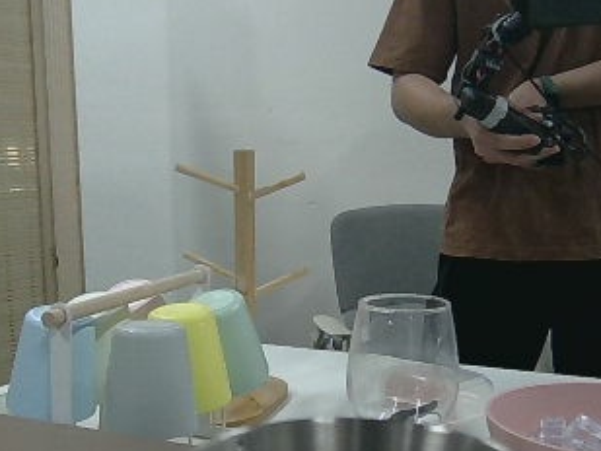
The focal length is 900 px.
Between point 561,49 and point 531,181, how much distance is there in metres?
0.21

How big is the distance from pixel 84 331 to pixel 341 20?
75.86 inches

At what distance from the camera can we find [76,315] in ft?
2.28

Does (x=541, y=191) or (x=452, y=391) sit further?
(x=541, y=191)

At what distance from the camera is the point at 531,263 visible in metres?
1.48

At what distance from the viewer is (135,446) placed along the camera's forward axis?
1.904 ft

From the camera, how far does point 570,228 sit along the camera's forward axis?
1.44 meters

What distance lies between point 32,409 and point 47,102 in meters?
1.31

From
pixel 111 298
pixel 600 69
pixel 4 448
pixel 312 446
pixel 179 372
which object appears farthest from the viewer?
pixel 600 69

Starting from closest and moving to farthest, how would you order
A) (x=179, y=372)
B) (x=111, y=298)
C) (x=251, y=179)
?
(x=179, y=372) < (x=111, y=298) < (x=251, y=179)

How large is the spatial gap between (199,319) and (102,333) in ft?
0.28

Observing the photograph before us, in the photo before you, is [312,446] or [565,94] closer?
[312,446]

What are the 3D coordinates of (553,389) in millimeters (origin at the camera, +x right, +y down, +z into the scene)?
(214, 139, 763)

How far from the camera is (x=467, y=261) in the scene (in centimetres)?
152.6

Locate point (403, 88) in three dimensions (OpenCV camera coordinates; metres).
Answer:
(0.171, -0.227, 1.544)

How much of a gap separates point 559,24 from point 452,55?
0.48m

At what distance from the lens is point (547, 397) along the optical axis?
757mm

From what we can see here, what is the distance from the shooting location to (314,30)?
2.54 metres

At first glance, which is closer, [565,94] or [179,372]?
[179,372]

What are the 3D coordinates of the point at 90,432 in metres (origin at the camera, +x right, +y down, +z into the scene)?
(-0.145, 0.143, 0.610)

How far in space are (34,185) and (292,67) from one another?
3.039ft

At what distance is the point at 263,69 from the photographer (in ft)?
8.54

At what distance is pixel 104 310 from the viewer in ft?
2.40
